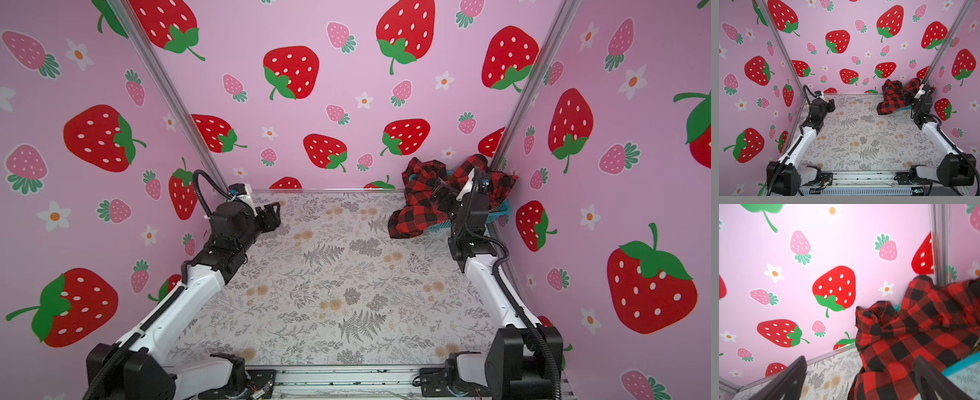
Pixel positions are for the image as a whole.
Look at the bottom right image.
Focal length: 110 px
The off-center distance of the red shirt near [909, 339] from the gripper centerline is 0.145 metres right.
In camera coordinates, the red shirt near [909, 339] has a depth of 0.320 metres.
